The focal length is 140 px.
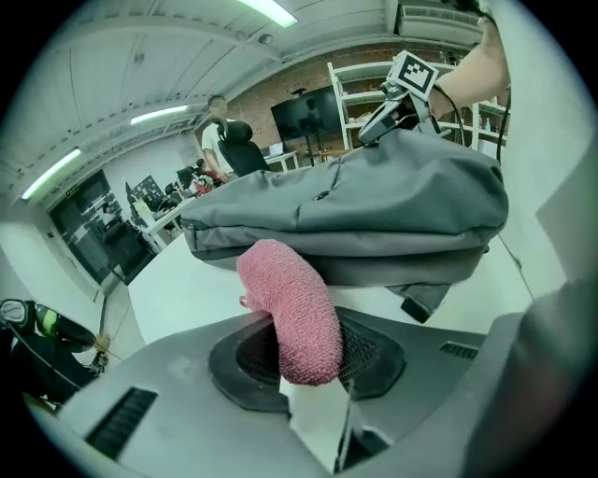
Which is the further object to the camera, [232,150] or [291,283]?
[232,150]

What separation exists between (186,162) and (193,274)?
5284mm

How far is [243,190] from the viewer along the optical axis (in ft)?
0.929

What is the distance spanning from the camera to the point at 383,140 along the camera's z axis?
0.205 m

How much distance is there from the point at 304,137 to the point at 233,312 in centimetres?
324.8

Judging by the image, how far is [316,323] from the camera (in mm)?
69

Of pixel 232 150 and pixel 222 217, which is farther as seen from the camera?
pixel 232 150

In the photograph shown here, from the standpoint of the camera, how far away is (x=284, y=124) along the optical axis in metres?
2.227

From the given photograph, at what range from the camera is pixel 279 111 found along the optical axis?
2070 millimetres

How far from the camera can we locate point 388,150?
0.633ft

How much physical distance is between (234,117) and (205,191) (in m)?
2.540

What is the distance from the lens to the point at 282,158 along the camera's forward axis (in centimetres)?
240.8

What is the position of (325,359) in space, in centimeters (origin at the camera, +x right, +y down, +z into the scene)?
(1.2, 6.1, 5.7)

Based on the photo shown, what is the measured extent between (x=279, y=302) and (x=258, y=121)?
390.4 centimetres

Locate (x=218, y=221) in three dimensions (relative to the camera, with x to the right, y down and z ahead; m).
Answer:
(-0.095, -0.019, 0.147)

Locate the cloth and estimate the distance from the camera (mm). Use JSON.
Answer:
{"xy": [291, 307], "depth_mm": 74}

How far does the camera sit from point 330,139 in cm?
240.7

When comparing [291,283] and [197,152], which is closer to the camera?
[291,283]
